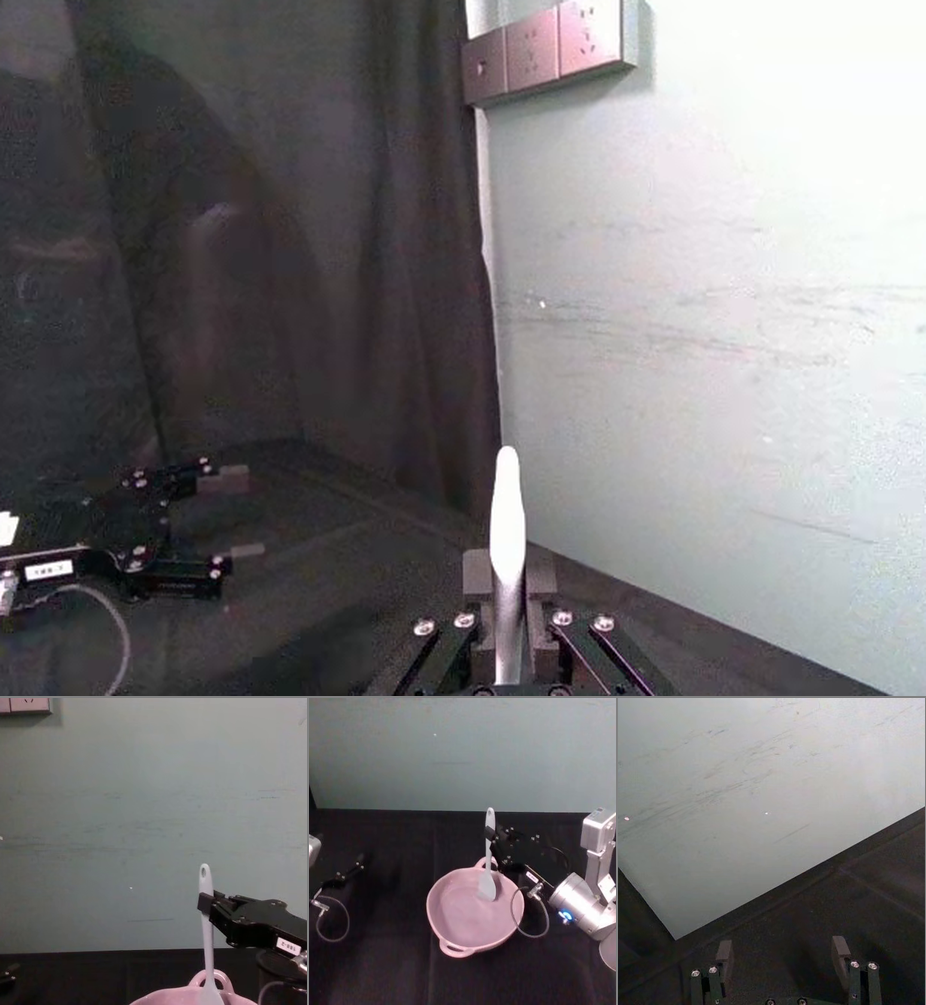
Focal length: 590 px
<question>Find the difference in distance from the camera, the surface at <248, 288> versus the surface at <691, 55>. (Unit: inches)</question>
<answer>6.3</answer>
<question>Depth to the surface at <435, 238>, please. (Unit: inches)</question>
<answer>35.2</answer>
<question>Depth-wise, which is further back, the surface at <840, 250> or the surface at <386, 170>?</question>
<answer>surface at <386, 170></answer>
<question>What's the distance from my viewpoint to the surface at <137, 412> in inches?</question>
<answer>30.5</answer>
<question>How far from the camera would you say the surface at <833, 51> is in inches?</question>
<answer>22.5</answer>
